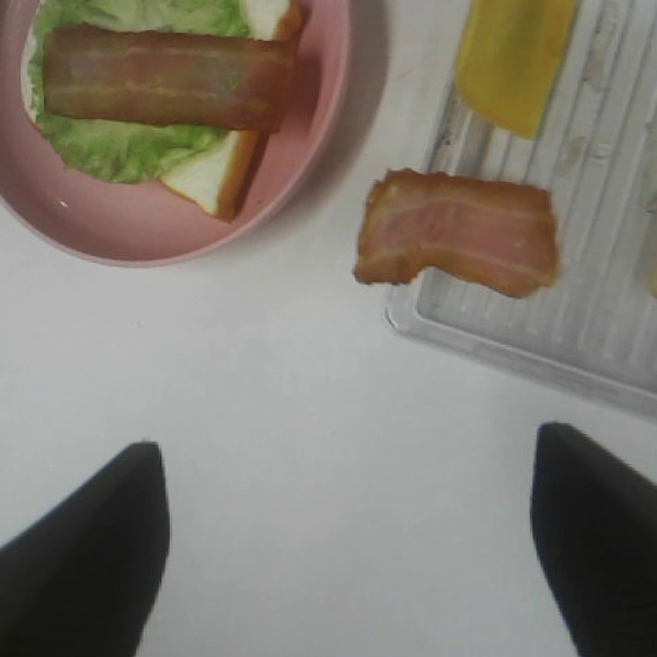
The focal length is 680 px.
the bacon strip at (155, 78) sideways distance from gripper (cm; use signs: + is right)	-7.9
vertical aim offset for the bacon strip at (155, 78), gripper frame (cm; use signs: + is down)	-5.6
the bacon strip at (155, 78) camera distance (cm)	31.8
